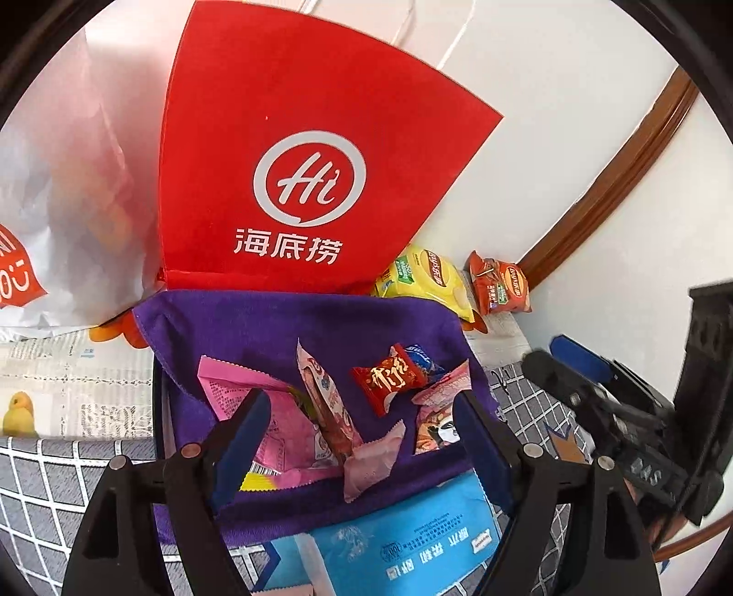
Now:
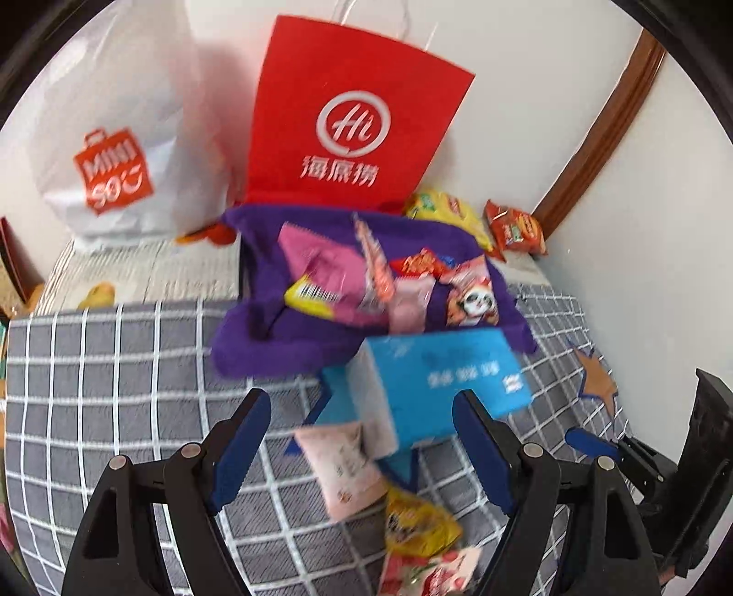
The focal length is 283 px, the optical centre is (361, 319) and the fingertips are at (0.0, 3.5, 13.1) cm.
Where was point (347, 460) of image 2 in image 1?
out of view
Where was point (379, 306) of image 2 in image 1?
[332, 464]
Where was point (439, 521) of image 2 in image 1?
out of view
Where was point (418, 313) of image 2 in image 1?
[383, 474]
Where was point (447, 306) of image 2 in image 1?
[418, 431]
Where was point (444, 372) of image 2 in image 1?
[406, 560]
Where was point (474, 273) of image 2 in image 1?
[454, 388]
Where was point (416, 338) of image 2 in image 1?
[377, 521]
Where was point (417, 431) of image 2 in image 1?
out of view
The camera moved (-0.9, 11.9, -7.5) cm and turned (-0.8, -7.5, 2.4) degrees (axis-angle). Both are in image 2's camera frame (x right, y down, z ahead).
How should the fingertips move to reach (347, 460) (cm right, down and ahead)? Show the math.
Same point in image 1: out of view, so can't triangulate
Depth: about 18.6 cm
Right of the camera: about -1.0 cm
Down from the camera: about 10.2 cm
Offset = (right, down, depth) - fingertips = (-1.0, 10.2, 18.6) - (0.0, 3.5, 13.1) = (-1.0, 6.7, 5.5) cm
Between the fingers? no
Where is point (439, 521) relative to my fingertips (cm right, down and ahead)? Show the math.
Same point in image 1: out of view, so can't triangulate
Depth: about 15.0 cm
Right of the camera: about 5.3 cm
Down from the camera: about 13.7 cm
Offset = (right, down, depth) - fingertips = (5.3, 13.7, 15.0) - (0.0, 3.5, 13.1) = (5.3, 10.2, 1.9) cm
Between the fingers? no
